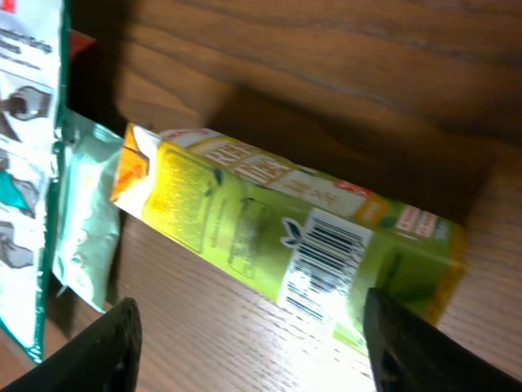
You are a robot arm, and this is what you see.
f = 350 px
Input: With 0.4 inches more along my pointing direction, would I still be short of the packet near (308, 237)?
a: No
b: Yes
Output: b: Yes
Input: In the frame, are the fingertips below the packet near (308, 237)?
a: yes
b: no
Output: a: yes
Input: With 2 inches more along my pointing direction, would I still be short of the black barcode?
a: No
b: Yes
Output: a: No
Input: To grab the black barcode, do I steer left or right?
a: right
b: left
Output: a: right
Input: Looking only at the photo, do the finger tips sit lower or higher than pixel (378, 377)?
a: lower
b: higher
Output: b: higher
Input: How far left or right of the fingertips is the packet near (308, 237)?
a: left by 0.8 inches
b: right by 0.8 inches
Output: b: right by 0.8 inches
